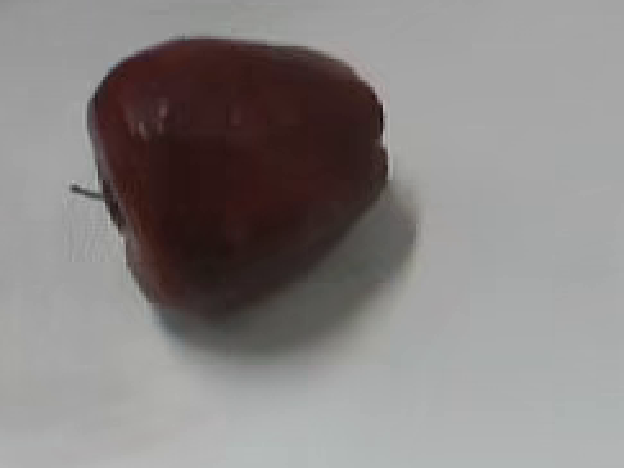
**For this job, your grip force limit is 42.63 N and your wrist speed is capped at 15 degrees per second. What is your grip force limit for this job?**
42.63 N

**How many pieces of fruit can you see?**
You can see one piece of fruit.

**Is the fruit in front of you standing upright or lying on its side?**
Lying on its side

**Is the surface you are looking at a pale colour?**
Yes, it's pale grey.

**Tell me the width of the apple at <234, 168> in the real world. Answer in cm. Round it. Answer in JSON.**
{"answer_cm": 8}

